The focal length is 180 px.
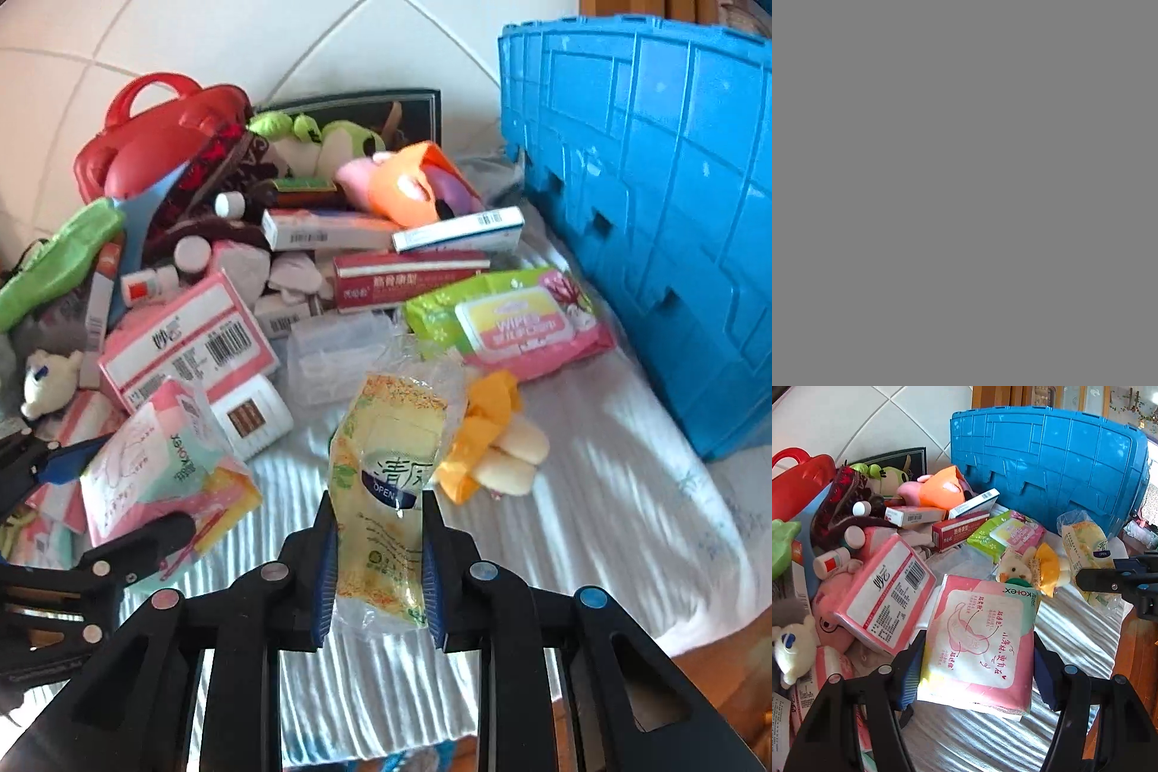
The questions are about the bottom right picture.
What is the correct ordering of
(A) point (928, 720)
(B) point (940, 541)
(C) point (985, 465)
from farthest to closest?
(C) point (985, 465)
(B) point (940, 541)
(A) point (928, 720)

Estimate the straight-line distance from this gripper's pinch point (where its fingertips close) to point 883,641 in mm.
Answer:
91

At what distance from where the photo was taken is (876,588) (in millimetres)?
163

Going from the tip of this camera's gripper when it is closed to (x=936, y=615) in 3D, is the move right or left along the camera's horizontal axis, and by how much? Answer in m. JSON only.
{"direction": "left", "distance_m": 0.026}

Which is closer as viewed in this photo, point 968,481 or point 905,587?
point 905,587

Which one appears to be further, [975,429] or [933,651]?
[975,429]

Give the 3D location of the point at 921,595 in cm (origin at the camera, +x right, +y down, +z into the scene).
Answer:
(-5.2, 1.9, 21.3)

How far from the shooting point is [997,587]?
0.125 metres

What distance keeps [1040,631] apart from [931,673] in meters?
0.170

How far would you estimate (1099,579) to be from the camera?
10.9 cm

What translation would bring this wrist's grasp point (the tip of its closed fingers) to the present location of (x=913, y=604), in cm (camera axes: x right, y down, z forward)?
(-6.5, -1.2, 7.1)

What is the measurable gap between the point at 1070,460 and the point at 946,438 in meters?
0.745

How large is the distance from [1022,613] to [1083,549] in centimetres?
8.2

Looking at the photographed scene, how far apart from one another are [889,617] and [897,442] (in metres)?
0.755

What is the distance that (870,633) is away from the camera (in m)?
0.146

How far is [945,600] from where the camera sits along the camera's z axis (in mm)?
123

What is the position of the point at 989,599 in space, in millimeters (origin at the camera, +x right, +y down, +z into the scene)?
(16, 14, 120)

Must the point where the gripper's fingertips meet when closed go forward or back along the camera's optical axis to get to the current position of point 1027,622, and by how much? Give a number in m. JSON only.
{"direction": "back", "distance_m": 0.019}

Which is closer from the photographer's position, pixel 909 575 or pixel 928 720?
pixel 928 720

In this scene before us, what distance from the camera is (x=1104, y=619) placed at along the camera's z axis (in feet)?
0.736

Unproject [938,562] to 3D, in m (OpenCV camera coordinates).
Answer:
(-0.043, -0.027, 0.294)

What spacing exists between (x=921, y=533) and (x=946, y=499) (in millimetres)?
105

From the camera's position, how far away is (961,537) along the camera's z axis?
0.325 m

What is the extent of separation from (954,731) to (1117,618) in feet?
0.974

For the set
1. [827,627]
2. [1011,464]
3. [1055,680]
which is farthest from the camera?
[1011,464]

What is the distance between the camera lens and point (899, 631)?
173 millimetres

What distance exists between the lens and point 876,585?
0.537ft
